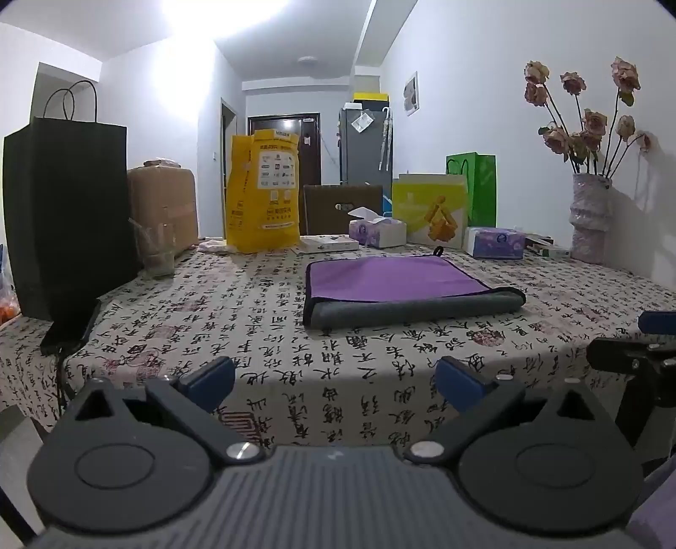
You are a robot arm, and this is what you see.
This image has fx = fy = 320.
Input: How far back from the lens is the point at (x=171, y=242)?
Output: 0.588 m
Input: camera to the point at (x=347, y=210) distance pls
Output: 1.552 m
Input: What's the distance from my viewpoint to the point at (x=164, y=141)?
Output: 2.579 m
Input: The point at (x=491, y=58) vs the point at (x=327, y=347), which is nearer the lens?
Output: the point at (x=327, y=347)
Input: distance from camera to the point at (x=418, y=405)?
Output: 0.270 m
